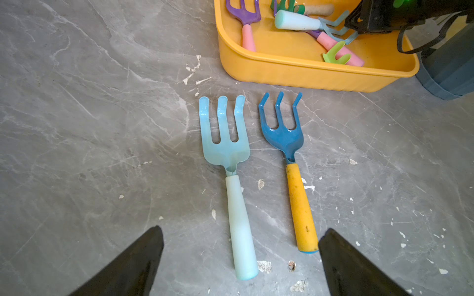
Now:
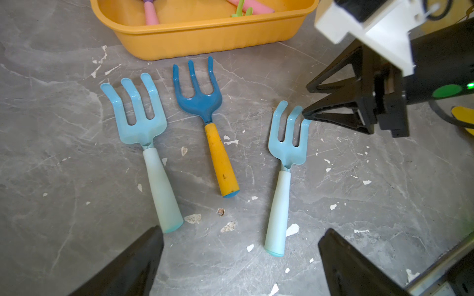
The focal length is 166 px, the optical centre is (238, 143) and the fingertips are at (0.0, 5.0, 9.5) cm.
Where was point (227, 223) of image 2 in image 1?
[297, 281]
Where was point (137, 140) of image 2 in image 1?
[220, 162]
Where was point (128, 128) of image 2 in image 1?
[211, 146]
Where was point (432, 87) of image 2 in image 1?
out of view
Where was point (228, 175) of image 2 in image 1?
[310, 228]
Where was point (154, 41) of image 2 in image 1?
[257, 67]
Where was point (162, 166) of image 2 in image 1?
[243, 200]
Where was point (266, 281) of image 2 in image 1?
out of view
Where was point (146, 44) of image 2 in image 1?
[247, 67]
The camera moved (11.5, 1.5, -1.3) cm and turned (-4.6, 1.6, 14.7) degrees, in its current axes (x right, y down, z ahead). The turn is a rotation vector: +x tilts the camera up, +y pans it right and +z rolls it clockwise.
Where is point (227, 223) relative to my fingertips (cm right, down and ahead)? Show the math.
Same point in image 1: (297, 281)
Lens distortion: small
Without the rotation = (297, 281) rotated by (4.6, -1.6, -14.7) degrees = (318, 241)
Parallax in x = 318 - 227 = 91 px
Pixels from centre = 318 - 238 = 80 px
Depth = (focal length * move right - pixels from centre * move ahead) / parallax = (166 * 11.5 - 80 * (-1.3)) / 91 = (1909 - (-104)) / 91 = 2013 / 91 = 22.1 cm
Right of the camera ≈ -1.5 cm
Down from the camera ≈ 10.0 cm
From the fingertips = (right, down, depth) - fingertips = (-1.5, 10.0, 22.1) - (0.0, 5.0, 9.5) = (-1.5, 5.0, 12.6) cm
Between the fingers? no
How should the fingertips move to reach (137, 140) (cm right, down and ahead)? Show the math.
Same point in image 1: (220, 162)
Lens distortion: small
Without the rotation = (220, 162) rotated by (4.6, -1.6, -14.7) degrees = (219, 153)
Parallax in x = 219 - 137 = 82 px
Pixels from centre = 219 - 238 = -19 px
Depth = (focal length * move right - pixels from centre * move ahead) / parallax = (166 * 11.5 - (-19) * (-1.3)) / 82 = (1909 - 24.7) / 82 = 1884.3 / 82 = 23.0 cm
Right of the camera = (x - centre x) * depth / focal length = (137 - 238) * 23.0 / 166 = -14.0 cm
Down from the camera = (y - centre y) * depth / focal length = (140 - 143) * 23.0 / 166 = -0.4 cm
From the fingertips = (right, down, depth) - fingertips = (-14.0, -0.4, 23.0) - (0.0, 5.0, 9.5) = (-14.0, -5.4, 13.5) cm
Between the fingers? no
